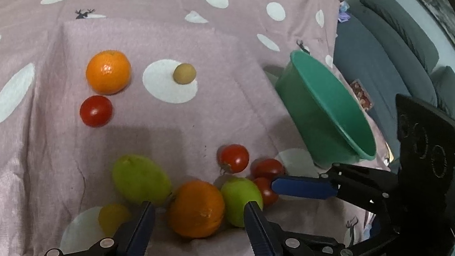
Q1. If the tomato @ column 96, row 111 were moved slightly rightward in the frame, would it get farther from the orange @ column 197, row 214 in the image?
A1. no

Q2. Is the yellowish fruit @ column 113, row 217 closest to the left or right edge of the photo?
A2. left

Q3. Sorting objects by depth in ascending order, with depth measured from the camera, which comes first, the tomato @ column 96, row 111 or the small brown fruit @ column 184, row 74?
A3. the tomato

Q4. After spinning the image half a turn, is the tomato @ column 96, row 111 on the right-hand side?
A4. yes

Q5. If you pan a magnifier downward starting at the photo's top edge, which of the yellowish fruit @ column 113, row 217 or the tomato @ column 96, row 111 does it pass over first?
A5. the tomato

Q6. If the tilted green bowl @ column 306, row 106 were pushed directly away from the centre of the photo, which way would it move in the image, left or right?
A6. right

